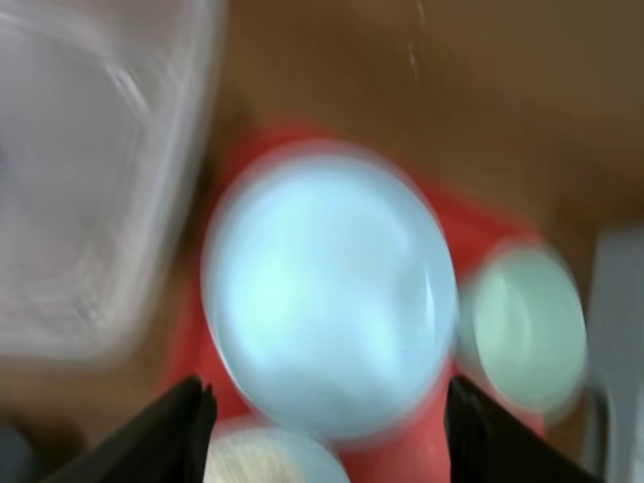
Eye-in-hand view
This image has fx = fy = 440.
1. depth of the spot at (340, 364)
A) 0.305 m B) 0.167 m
A
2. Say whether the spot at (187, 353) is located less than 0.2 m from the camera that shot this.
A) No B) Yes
A
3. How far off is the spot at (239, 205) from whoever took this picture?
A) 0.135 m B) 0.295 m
B
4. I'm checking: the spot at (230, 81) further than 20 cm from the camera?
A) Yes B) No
A
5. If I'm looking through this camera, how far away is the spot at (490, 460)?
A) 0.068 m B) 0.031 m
A
